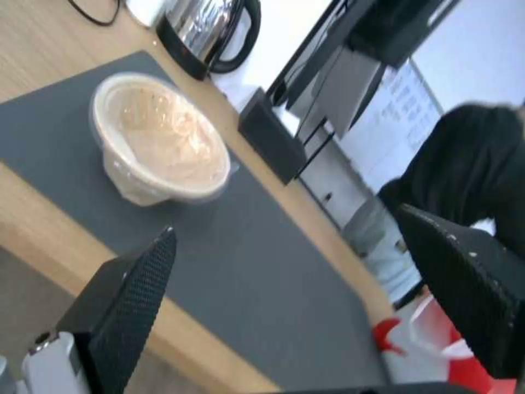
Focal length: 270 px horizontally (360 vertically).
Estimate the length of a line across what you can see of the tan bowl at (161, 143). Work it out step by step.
Actual size ~ 15.5 cm
Edges: (143, 74), (176, 200)
Size in the image = sqrt((176 - 143)**2 + (200 - 74)**2) = 130 px
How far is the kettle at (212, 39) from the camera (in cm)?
69.2
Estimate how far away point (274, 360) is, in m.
0.35
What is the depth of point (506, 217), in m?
1.02
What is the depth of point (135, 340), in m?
0.09
